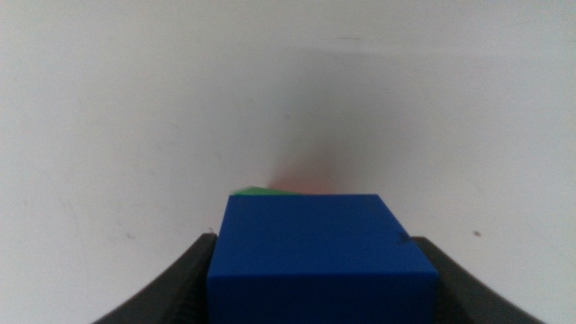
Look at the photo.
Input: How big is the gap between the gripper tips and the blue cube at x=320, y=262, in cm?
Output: 1.6 cm
